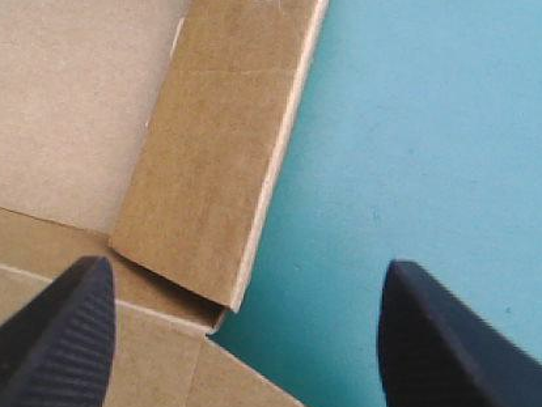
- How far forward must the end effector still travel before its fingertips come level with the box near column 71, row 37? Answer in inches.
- 9.4 inches.
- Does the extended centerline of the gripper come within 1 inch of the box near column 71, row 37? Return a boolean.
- False
